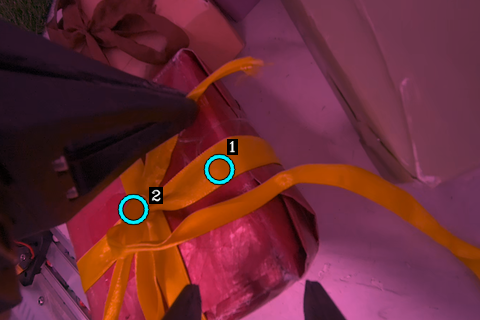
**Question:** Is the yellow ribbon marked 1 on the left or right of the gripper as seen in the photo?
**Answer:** Left.

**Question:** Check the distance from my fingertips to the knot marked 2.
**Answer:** Roughly 74mm.

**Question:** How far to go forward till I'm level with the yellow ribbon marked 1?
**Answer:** Roughly 43mm.

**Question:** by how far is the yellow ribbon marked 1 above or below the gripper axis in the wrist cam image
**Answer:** Up by 30mm.

